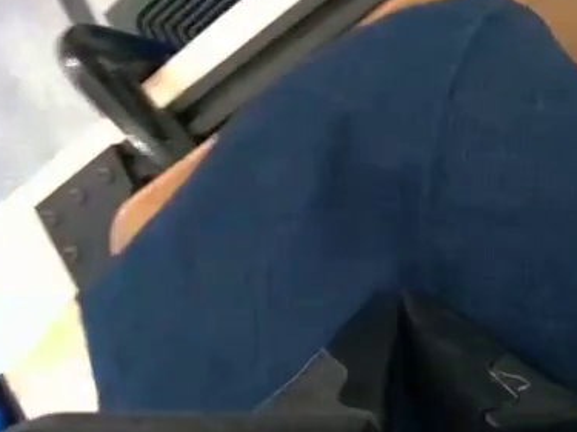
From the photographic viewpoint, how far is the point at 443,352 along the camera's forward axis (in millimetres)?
72

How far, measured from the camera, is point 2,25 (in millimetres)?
1414

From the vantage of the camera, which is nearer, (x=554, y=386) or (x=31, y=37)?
(x=554, y=386)

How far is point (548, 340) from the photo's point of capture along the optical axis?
0.085 m

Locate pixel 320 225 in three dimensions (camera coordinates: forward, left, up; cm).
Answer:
(10.5, -0.7, -0.2)

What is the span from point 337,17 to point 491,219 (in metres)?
0.119

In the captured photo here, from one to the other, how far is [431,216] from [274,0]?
0.133 m

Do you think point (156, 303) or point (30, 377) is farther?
point (30, 377)

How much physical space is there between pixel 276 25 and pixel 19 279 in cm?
20.0

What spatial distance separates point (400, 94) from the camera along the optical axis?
0.334 feet

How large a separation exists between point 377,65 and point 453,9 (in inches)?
0.77

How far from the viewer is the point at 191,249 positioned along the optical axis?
0.119 meters

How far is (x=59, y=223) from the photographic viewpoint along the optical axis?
246 mm

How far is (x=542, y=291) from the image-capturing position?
8.6cm

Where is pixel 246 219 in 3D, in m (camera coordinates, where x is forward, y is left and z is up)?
(0.113, 0.009, -0.001)

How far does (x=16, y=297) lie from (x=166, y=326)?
0.696ft

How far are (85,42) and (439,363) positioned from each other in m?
0.199

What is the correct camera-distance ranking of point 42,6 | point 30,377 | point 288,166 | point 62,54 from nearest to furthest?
point 288,166 → point 62,54 → point 30,377 → point 42,6

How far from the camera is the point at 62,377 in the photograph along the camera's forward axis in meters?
0.299

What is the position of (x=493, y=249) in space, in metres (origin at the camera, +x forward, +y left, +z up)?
(0.091, -0.039, -0.006)

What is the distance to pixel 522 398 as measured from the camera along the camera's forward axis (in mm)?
57

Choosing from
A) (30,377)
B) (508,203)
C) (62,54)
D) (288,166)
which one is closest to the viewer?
(508,203)

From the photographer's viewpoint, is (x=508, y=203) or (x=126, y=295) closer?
(x=508, y=203)
